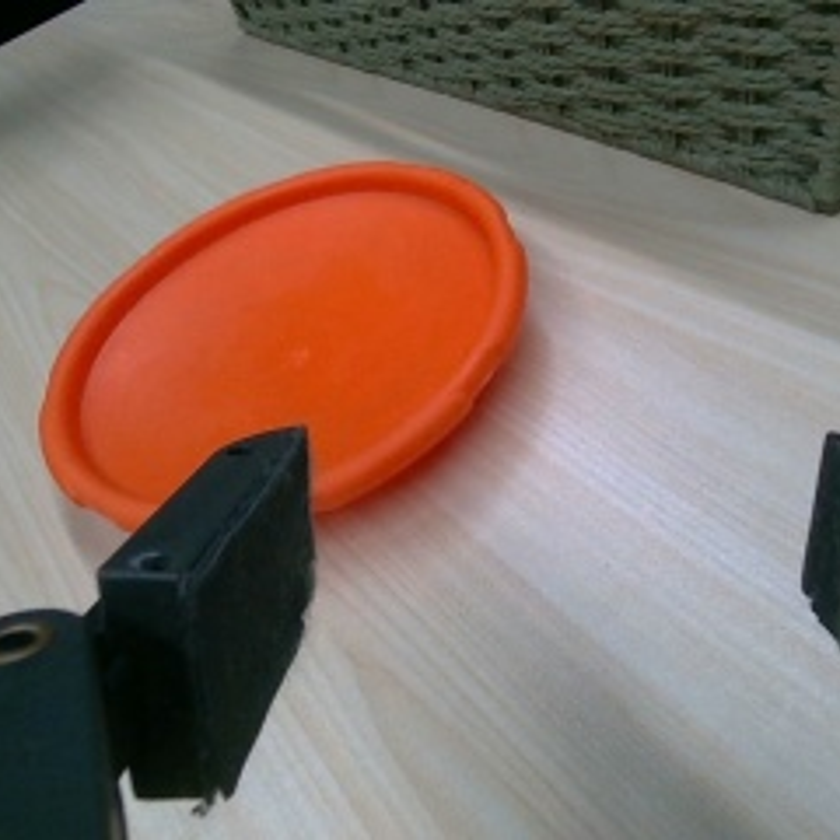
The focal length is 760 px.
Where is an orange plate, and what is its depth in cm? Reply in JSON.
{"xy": [320, 313], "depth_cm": 24.5}
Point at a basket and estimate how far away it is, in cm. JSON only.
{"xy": [778, 96], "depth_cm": 21.2}
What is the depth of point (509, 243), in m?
0.220
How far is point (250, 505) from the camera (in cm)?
7.8
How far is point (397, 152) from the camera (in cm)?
31.4
